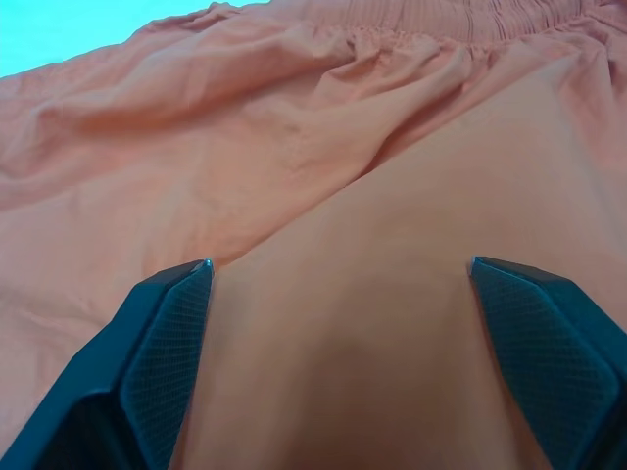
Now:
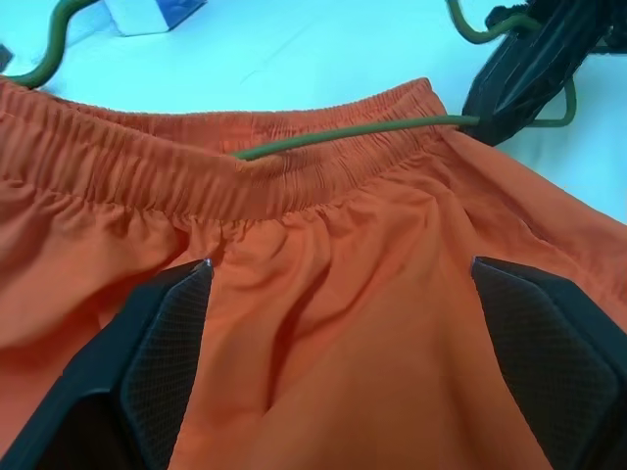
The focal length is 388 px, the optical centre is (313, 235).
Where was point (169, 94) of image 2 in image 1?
out of view
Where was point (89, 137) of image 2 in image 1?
out of view
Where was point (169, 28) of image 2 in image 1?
out of view
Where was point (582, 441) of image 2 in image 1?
on the gripper
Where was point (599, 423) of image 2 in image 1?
on the gripper
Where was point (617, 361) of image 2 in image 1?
on the gripper
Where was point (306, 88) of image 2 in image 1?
out of view
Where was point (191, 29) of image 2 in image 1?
out of view
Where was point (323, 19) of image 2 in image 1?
out of view
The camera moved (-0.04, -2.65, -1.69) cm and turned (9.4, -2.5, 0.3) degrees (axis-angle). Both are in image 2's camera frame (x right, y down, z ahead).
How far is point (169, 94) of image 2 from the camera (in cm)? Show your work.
Same point in image 1: out of view, so can't triangulate
Depth by eye: about 41.1 cm
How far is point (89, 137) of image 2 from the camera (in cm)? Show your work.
Same point in image 1: out of view, so can't triangulate
Depth by eye: about 13.4 cm
